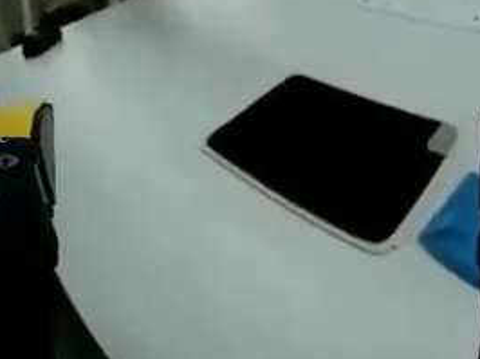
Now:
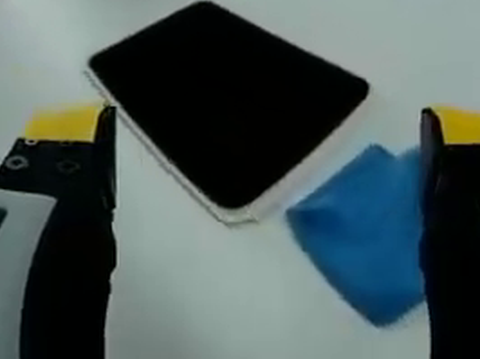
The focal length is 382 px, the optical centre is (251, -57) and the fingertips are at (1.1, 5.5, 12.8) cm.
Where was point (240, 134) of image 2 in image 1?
[365, 184]
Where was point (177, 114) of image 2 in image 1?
[306, 177]
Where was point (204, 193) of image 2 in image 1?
[350, 234]
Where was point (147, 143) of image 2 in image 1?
[287, 204]
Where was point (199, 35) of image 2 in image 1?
[300, 106]
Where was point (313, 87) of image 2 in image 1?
[411, 138]
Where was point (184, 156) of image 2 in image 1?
[324, 209]
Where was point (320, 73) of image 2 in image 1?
[414, 125]
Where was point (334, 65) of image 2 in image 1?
[423, 117]
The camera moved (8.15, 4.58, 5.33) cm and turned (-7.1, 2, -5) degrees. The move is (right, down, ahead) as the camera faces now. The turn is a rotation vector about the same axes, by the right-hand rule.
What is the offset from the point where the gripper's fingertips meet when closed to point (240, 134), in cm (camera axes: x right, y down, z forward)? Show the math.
Same point in image 1: (365, 184)
Lens distortion: too large to triangulate
Depth ≈ 25.5 cm
Right of the camera ≈ -0.8 cm
Down from the camera ≈ 14.0 cm
Offset = (right, down, depth) - fingertips = (-0.8, 14.0, 25.5) - (1.1, 5.5, 12.8) = (-1.9, 8.5, 12.7) cm
Would closing now pinch that exact spot? no
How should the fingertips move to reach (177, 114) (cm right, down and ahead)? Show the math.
Same point in image 1: (306, 177)
Lens distortion: too large to triangulate
Depth ≈ 27.8 cm
Right of the camera ≈ -5.8 cm
Down from the camera ≈ 13.6 cm
Offset = (right, down, depth) - fingertips = (-5.8, 13.6, 27.8) - (1.1, 5.5, 12.8) = (-6.9, 8.1, 15.0) cm
Would closing now pinch that exact spot? no
